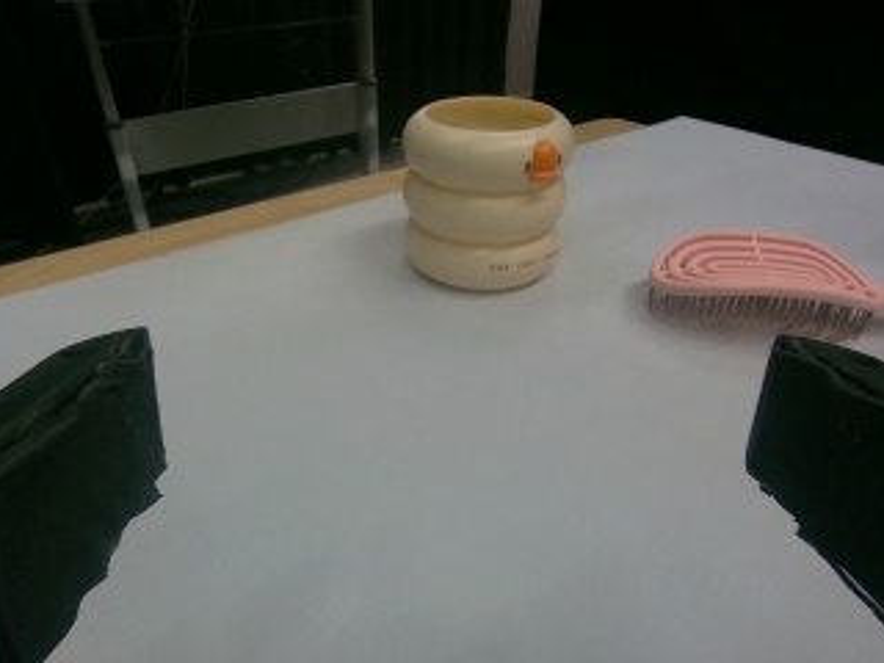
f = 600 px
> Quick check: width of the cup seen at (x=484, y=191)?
approximately 9.6 centimetres
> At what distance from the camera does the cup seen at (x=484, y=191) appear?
approximately 33.8 centimetres
